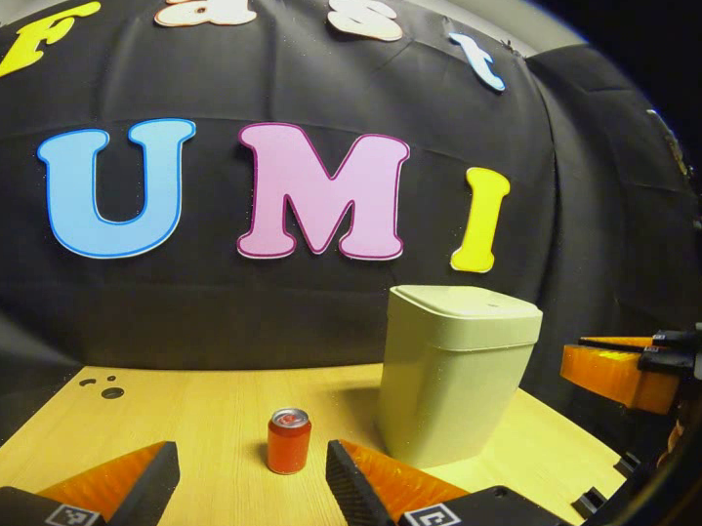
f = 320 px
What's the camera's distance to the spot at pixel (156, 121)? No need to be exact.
about 487 millimeters

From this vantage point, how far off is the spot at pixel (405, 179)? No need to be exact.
about 688 millimeters

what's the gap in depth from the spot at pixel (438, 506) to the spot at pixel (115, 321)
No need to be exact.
about 454 millimeters

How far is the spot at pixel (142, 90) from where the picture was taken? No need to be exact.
about 463 millimeters

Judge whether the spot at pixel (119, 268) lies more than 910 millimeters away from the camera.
no

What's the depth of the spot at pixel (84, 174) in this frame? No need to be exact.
about 437 millimeters

